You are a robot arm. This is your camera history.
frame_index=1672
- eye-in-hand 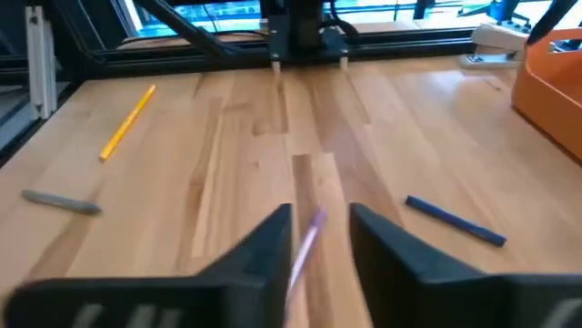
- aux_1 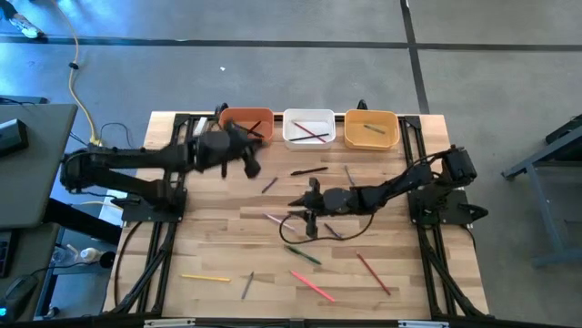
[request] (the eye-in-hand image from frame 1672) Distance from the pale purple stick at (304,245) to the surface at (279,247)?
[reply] 163 mm
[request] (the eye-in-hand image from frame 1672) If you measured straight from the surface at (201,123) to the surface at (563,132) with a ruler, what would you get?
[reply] 395 mm
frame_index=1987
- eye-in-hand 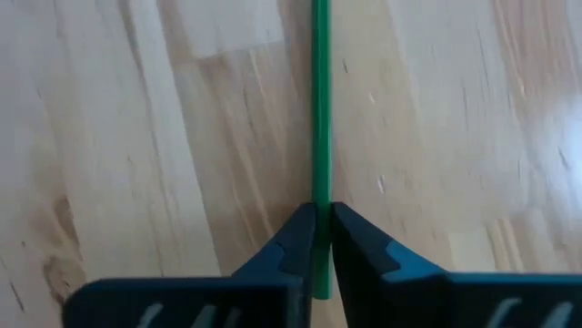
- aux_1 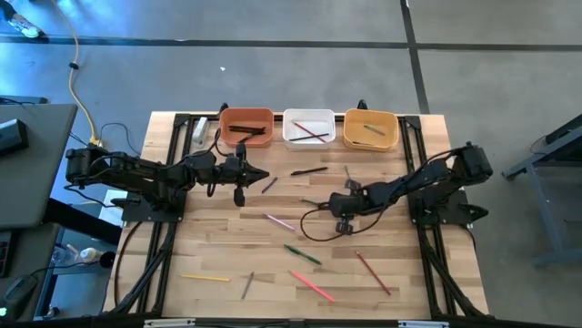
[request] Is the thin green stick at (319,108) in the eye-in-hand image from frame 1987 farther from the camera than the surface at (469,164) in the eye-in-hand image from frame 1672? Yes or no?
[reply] No
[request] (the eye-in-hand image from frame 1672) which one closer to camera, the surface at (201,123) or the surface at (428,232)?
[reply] The surface at (428,232)
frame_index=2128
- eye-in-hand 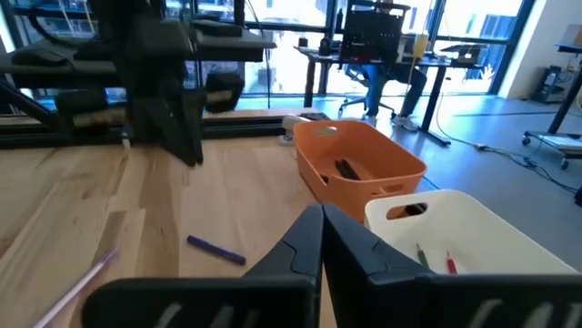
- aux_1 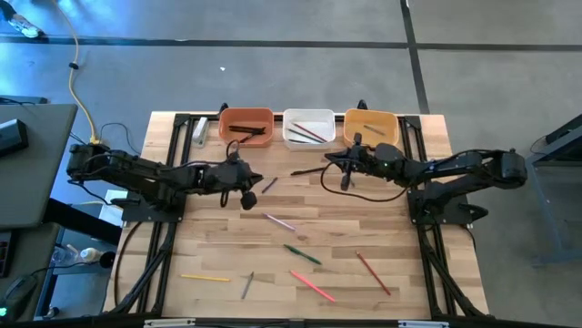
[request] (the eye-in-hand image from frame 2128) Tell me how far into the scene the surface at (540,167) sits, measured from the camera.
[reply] 2600 mm
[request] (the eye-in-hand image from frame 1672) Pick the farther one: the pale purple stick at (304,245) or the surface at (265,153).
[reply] The surface at (265,153)
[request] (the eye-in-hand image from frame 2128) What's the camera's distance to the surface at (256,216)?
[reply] 401 mm
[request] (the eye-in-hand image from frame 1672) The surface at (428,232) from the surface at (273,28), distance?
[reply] 433 mm
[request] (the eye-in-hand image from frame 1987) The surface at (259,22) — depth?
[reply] 109 mm
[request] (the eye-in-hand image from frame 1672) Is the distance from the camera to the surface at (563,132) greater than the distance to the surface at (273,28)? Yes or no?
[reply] No
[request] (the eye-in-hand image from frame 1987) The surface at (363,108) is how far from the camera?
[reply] 112 mm
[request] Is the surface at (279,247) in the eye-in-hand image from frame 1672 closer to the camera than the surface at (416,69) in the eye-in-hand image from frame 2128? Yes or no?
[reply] Yes
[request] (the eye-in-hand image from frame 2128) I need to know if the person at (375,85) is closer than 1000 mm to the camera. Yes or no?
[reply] No
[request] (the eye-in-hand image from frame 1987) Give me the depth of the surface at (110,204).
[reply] 100 mm
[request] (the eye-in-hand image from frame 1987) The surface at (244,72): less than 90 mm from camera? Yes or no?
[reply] No
